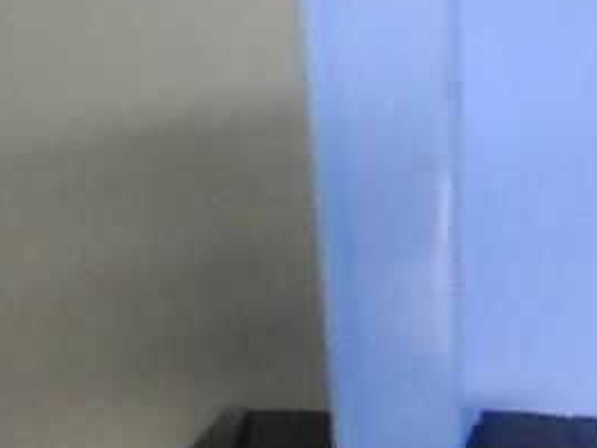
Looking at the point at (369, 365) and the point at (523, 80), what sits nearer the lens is the point at (369, 365).
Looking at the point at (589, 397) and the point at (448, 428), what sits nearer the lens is the point at (448, 428).
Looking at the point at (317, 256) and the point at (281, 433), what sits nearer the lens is the point at (281, 433).
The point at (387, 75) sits 9.6 cm from the camera.
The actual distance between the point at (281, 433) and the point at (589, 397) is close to 6.9 cm.
